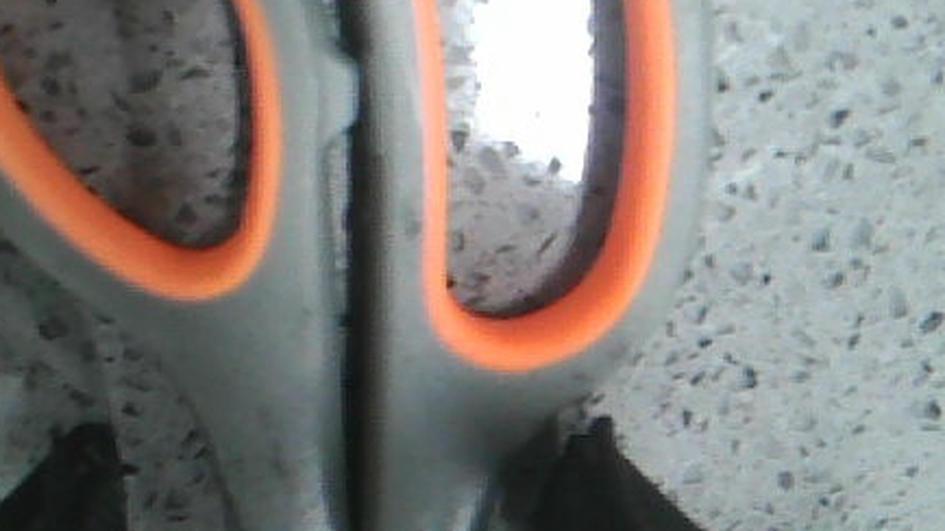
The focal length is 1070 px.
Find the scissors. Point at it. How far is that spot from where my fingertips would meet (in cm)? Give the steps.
Where the fingertips would meet: pixel (333, 512), depth ≈ 11.6 cm
Scissors: pixel (366, 436), depth ≈ 11.5 cm
Forward = object depth - fingertip depth = 11.5 - 11.6 = -0.1 cm
Right of the fingertips ≈ 0.4 cm
Down from the fingertips ≈ -0.8 cm
Distance = √(forward² + right² + down²) = √((-0.1)² + 0.4² + (-0.8)²) = 0.9 cm
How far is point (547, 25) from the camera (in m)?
0.111
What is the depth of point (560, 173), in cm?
11.6
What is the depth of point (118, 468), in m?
0.108
